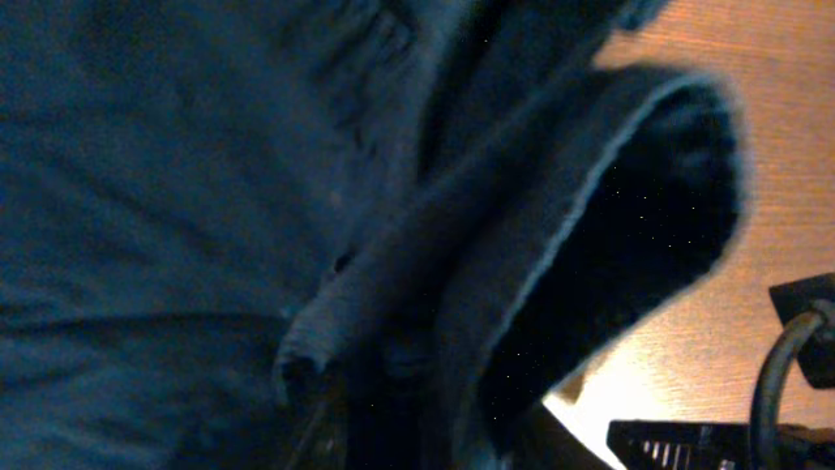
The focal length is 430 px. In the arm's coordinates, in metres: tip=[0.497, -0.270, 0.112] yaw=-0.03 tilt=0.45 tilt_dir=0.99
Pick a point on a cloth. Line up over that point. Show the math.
Cloth: at (326, 184)
Going straight down, the gripper lands at: (355, 282)
Error right in the picture ≈ -0.014 m
Error up in the picture ≈ 0.050 m
Picture right, in the arm's axes = (cos(yaw), sin(yaw)) = (cos(-0.03), sin(-0.03)) = (1.000, -0.030)
Picture up, in the arm's axes = (-sin(yaw), cos(yaw)) = (0.030, 1.000)
Move = error right × picture right + error up × picture up = -0.014 × (1.000, -0.030) + 0.050 × (0.030, 1.000) = (-0.013, 0.050) m
New position = tip + move = (0.497, -0.270) + (-0.013, 0.050) = (0.484, -0.220) m
Distance to move = √((-0.013)² + 0.050²) = 0.052 m
Lined up before the move (within 0.02 m)? 0.052 ≥ 0.02, so no
